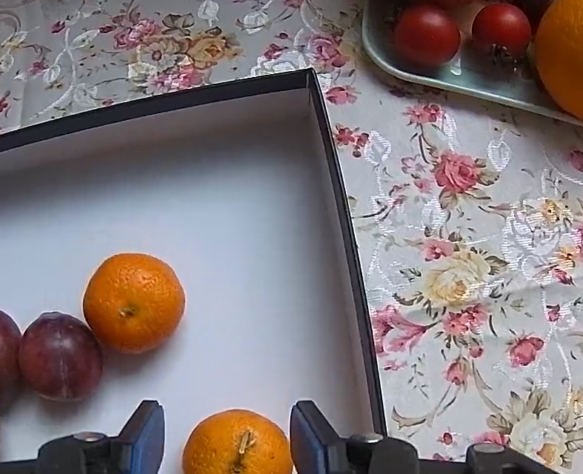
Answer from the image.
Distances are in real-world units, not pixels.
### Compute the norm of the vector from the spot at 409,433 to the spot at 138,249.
about 144 mm

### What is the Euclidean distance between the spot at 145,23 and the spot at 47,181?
about 112 mm

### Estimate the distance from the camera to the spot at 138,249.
about 242 mm

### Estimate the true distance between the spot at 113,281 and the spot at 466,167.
about 170 mm

